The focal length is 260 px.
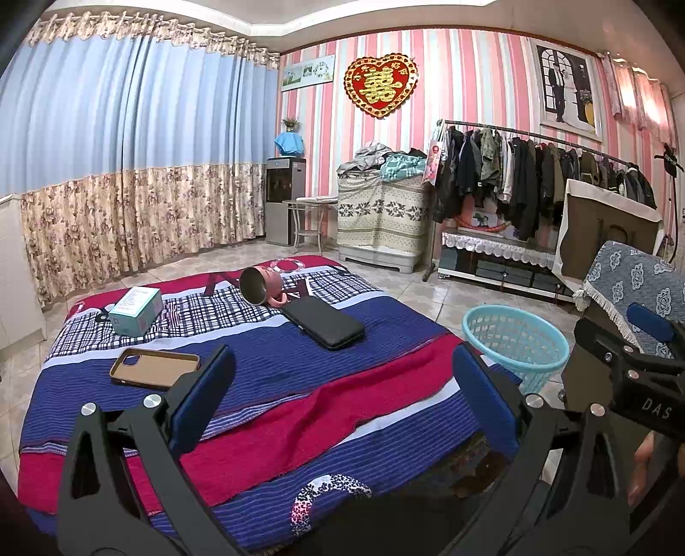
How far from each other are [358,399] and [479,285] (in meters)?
2.100

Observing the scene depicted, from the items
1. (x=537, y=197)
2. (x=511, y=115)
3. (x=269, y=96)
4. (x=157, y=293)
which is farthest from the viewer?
(x=269, y=96)

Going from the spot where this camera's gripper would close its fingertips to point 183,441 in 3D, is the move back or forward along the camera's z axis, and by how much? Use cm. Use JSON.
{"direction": "back", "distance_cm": 7.2}

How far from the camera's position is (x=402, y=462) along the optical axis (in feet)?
0.709

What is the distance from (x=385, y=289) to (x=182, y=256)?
203.7cm

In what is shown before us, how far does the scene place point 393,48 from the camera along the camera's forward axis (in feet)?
6.725

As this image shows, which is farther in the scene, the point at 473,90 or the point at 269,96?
the point at 269,96

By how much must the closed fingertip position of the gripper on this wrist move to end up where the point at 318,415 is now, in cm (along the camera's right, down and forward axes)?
(-2.7, 12.8, 14.0)

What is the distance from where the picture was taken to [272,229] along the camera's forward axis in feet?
10.074

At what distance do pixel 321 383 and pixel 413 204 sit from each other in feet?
6.494

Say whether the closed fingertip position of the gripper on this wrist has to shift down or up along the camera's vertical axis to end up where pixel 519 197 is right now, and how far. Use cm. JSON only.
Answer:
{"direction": "up", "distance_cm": 58.6}

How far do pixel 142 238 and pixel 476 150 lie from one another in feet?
9.652

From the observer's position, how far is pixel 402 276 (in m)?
2.206

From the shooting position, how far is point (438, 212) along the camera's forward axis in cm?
190.4

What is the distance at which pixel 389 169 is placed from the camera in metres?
2.038

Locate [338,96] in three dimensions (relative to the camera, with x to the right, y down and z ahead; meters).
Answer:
(-0.035, -1.991, 2.526)

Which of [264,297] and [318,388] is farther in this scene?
[264,297]

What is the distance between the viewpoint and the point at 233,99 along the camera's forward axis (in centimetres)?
232.3

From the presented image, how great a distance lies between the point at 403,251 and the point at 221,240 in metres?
1.972

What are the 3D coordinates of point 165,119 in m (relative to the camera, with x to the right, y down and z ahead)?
(-1.667, -1.439, 1.765)

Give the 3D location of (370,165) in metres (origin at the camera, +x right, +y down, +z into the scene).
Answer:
(0.239, -0.906, 2.113)

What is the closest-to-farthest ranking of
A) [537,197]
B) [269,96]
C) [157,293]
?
1. [157,293]
2. [537,197]
3. [269,96]

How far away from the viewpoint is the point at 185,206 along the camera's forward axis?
7.476 ft

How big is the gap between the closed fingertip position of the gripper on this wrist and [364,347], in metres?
0.290

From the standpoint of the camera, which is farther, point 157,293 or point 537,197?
point 537,197

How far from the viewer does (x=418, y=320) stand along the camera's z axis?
1.608 feet

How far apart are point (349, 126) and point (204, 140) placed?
1559 mm
